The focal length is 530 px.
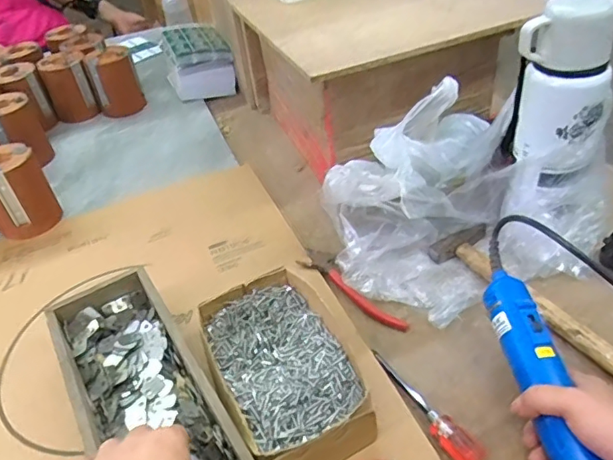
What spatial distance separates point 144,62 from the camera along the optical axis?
1060 mm

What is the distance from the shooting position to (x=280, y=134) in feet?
2.75

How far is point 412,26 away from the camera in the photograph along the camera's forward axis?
59.2 centimetres

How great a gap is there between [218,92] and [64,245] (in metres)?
0.41

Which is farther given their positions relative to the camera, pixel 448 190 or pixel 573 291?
pixel 448 190

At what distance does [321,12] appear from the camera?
2.155 feet

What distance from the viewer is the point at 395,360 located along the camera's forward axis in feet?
1.64

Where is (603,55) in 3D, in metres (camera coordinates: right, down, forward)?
(0.259, -0.153, 0.459)

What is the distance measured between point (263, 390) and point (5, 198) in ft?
1.41

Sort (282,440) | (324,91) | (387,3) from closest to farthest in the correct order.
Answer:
(282,440)
(324,91)
(387,3)

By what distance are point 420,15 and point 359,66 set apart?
153mm

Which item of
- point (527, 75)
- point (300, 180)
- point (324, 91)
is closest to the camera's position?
point (527, 75)

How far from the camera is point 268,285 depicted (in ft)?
1.71

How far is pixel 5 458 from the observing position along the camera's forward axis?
45.2cm

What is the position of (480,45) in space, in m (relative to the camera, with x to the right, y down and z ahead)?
(0.200, -0.213, 0.605)

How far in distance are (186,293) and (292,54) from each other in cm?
28.5

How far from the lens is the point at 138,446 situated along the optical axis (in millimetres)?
335

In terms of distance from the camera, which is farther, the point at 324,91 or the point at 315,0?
the point at 315,0

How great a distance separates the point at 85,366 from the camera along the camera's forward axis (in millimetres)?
477

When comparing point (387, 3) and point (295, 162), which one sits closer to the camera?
point (387, 3)

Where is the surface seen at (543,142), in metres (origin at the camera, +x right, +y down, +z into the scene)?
(0.229, -0.085, 0.507)

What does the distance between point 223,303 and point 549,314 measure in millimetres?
312

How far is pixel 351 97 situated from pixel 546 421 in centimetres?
38.0
